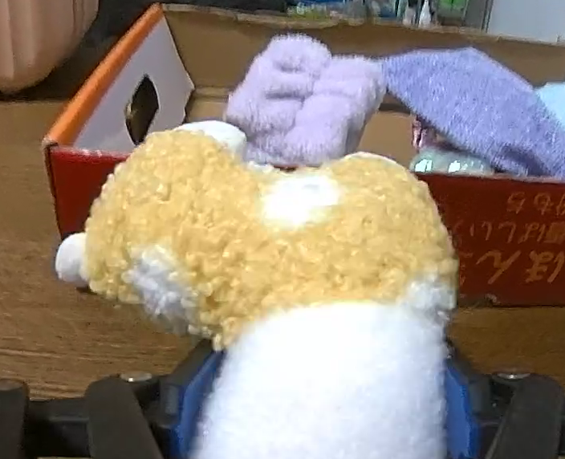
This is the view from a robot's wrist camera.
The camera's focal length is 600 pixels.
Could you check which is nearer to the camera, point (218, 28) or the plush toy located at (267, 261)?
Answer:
The plush toy located at (267, 261)
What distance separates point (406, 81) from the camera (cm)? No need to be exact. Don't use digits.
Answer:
Twenty-nine centimetres
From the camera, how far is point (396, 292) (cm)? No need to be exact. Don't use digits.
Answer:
Thirteen centimetres
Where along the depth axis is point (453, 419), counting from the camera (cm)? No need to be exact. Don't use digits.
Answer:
Eleven centimetres
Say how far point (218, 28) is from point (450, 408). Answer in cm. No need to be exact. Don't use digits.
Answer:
Thirty-five centimetres
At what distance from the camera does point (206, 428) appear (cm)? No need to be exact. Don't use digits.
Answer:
Eleven centimetres
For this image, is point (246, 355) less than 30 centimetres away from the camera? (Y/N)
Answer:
Y
